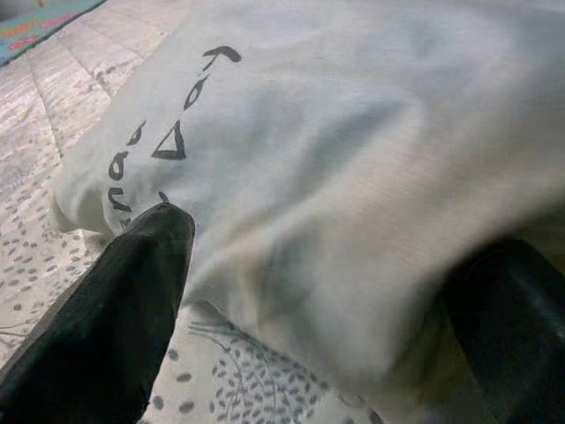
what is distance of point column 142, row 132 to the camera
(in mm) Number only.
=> 167
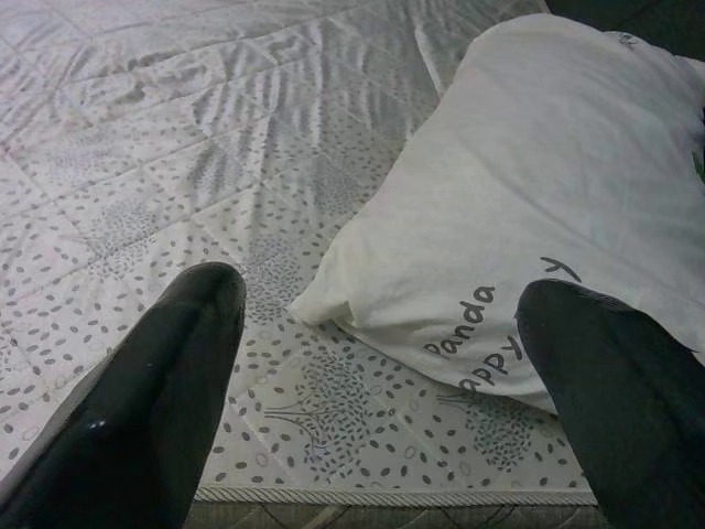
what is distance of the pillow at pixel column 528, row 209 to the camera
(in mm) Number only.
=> 368
